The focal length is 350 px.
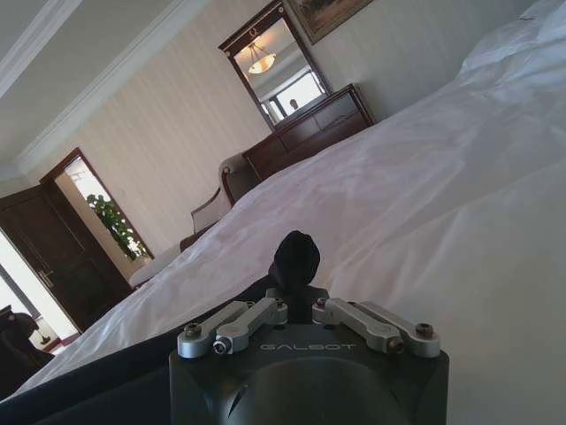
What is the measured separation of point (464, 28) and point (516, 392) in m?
3.394

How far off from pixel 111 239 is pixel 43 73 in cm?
253.4

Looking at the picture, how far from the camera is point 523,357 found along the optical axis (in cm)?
13.4

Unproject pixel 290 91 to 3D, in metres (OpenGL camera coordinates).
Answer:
(0.113, 1.189, -3.308)

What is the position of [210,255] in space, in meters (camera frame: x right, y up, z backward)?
(-0.140, -0.080, -0.706)

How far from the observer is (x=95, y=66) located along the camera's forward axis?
3.518 metres

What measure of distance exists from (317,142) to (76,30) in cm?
222.5

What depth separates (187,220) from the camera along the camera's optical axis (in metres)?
4.166

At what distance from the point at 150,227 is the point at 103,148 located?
1.106 meters

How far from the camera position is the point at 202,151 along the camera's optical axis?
381.9cm

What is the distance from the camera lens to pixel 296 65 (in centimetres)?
321.3

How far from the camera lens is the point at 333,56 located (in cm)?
312.4

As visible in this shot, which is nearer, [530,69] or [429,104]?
[530,69]

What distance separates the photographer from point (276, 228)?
0.591 meters

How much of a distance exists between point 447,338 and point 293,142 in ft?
9.683

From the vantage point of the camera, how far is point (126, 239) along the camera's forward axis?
5141mm

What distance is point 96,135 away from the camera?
413.5cm

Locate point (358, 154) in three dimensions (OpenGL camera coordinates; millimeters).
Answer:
(171, 131, -742)

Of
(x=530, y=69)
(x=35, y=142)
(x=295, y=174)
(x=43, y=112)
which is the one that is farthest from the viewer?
(x=35, y=142)

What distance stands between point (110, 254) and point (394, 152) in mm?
5109

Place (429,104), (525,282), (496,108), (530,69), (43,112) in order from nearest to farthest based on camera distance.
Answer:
(525,282), (496,108), (530,69), (429,104), (43,112)

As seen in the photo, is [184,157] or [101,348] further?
[184,157]

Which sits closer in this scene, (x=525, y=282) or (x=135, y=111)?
(x=525, y=282)
